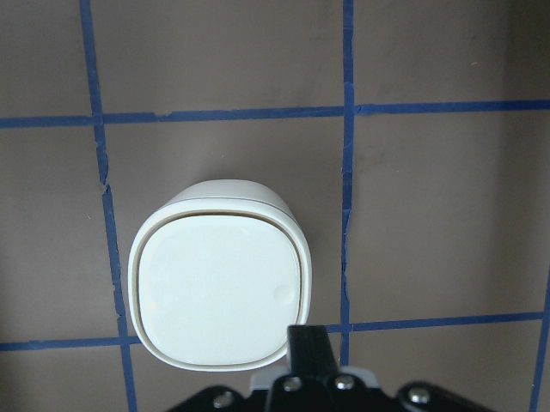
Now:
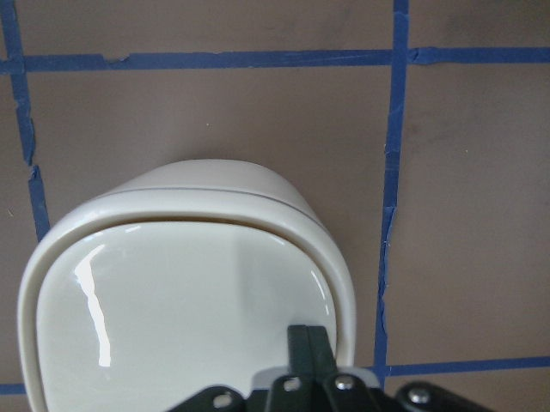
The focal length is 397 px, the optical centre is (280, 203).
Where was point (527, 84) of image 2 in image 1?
[436, 126]
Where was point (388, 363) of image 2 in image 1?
[350, 322]
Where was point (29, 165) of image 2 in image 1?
[103, 184]
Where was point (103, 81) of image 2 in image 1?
[154, 129]
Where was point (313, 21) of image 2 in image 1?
[291, 89]
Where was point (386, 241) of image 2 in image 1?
[345, 233]
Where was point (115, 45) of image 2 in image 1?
[163, 106]
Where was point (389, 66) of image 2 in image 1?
[342, 116]
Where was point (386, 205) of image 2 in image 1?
[344, 208]
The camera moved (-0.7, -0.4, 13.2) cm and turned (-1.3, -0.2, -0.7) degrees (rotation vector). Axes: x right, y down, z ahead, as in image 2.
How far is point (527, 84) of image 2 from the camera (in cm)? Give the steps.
Match in image 1: (436, 126)
Lens distortion: small
With the camera's turn undone = (436, 126) rotated by (1.3, 0.2, 0.7) degrees = (439, 118)
Disparity in x = 439 - 527 = -88 px
Pixels from centre = 439 - 280 = 159 px
Depth = (focal length × move right - pixels from centre × move ahead) / disparity = (397 × (-0.7) - 159 × 13.2) / (-88) = (-277.9 - 2098.8) / (-88) = -2376.7 / (-88) = 27.0 cm
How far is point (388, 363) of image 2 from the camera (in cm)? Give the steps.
Match in image 1: (350, 322)
Lens distortion: small
With the camera's turn undone = (350, 322) rotated by (1.3, 0.2, 0.7) degrees = (350, 313)
Disparity in y = 313 - 363 = -50 px
Pixels from centre = 313 - 203 = 110 px
Depth = (focal length × move down - pixels from centre × move ahead) / disparity = (397 × (-0.4) - 110 × 13.2) / (-50) = (-158.8 - 1452) / (-50) = -1610.8 / (-50) = 32.2 cm
